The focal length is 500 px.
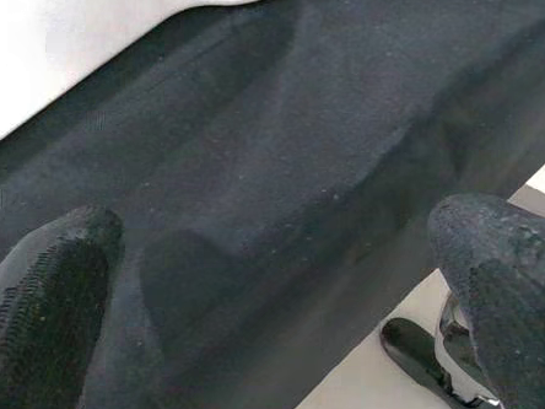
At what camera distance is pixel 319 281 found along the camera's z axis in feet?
0.52

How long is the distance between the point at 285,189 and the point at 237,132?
0.03m

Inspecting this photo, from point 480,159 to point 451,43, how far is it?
1.79 inches

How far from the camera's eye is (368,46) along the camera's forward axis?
0.617ft

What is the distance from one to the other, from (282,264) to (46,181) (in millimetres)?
81

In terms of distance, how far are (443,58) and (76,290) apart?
0.16 m

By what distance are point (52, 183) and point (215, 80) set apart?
67 millimetres

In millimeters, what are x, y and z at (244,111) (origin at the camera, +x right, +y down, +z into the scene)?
(-10, -33, 173)

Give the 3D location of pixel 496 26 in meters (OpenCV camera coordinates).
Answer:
(0.088, -0.070, 0.196)

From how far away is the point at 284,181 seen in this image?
0.16m

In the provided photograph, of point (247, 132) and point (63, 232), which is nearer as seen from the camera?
point (63, 232)

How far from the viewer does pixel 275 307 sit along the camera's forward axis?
0.15 meters

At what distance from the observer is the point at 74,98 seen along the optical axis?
0.17 metres

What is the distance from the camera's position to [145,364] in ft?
0.45

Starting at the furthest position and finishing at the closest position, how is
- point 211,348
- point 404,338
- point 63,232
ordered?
point 404,338, point 211,348, point 63,232

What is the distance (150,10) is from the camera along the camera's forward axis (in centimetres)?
17.4

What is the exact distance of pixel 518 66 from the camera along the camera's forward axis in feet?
0.63

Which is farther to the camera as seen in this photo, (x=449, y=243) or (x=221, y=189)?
(x=221, y=189)

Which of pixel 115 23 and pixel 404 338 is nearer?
pixel 115 23

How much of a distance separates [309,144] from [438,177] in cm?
4.9

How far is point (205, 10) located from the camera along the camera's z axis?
0.19 meters

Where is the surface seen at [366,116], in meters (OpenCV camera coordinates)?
(0.033, -0.031, 0.174)

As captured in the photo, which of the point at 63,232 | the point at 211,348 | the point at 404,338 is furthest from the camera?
the point at 404,338
